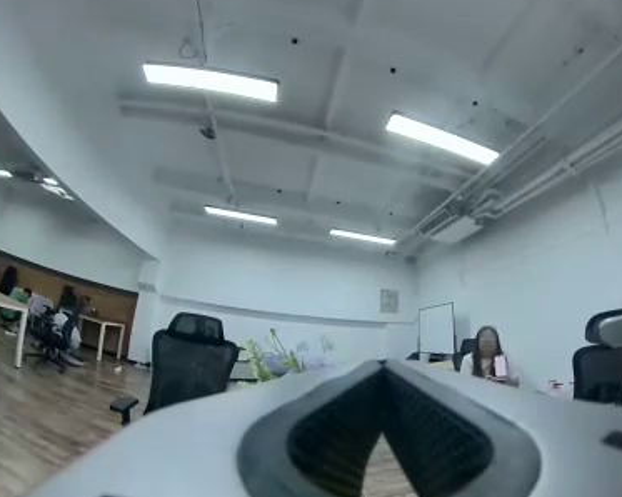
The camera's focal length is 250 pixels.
Question: Find the distance between the point at (242, 155) and the camera. Answer in cm.
Answer: 374cm

Question: Find the depth of the point at (447, 204). Answer in cm.
Answer: 325cm

Question: Estimate how far the point at (242, 155) lies from the point at (295, 19) in the physical scene. Answer in cm.
Answer: 216cm

Question: What's the camera depth reading for the point at (215, 79) (cm)?
Answer: 176cm

Question: Estimate the true distance between the point at (187, 57) and the point at (447, 204). Answer in cm.
Answer: 353cm

